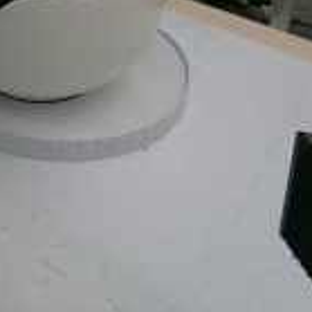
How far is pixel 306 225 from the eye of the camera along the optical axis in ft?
0.37

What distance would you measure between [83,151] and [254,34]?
225 mm

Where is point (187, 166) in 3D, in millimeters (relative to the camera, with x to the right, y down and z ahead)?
(16, 7, 276)

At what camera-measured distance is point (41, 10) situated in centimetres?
21.0

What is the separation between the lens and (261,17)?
73.66 inches

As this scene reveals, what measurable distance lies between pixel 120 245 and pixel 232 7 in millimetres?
1781

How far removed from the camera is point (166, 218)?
24.2cm

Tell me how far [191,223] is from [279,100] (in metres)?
0.14

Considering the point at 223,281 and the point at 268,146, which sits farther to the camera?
the point at 268,146

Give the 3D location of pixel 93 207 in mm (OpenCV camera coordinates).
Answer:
(-31, 25, 238)

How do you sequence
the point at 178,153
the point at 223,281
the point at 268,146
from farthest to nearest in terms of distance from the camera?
1. the point at 268,146
2. the point at 178,153
3. the point at 223,281

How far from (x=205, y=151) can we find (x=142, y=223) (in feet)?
0.23

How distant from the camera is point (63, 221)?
0.748ft

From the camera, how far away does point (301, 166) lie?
4.52 inches

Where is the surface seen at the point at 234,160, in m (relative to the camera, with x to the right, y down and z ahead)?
(0.043, 0.003, 0.288)

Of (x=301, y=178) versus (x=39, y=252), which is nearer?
(x=301, y=178)

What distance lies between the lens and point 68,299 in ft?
0.65

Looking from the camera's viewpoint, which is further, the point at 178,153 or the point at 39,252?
the point at 178,153

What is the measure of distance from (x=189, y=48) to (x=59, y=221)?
0.653 ft

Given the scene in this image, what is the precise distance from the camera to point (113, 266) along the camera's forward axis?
0.704 ft

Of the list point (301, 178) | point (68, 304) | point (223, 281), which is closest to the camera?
point (301, 178)

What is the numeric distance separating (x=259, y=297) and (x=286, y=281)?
0.055 feet

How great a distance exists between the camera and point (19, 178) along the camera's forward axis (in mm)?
244
